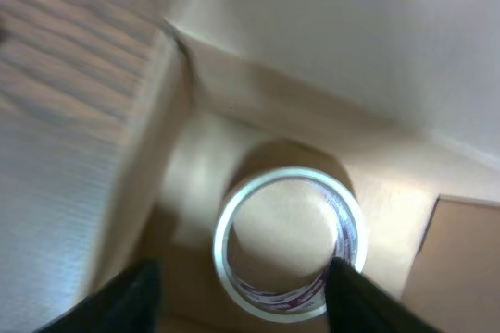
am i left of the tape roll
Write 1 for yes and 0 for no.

1

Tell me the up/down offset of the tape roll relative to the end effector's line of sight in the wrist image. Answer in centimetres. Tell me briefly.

Jog 8.4 centimetres down.

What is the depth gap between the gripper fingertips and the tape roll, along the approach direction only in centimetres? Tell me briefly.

It's 5.5 centimetres.

